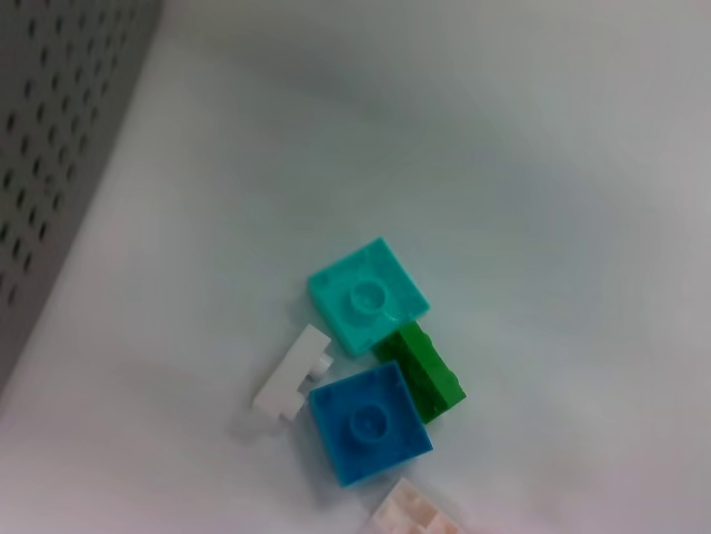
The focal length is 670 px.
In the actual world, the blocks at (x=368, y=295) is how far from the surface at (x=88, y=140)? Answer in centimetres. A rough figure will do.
about 10 cm
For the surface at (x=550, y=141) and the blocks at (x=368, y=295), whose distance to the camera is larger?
the surface at (x=550, y=141)
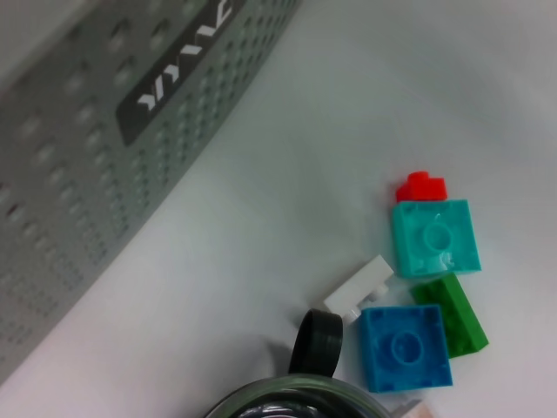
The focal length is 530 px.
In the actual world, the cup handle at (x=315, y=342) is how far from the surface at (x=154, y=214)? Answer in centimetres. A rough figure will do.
about 8 cm
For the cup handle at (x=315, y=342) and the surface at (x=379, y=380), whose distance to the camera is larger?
the surface at (x=379, y=380)
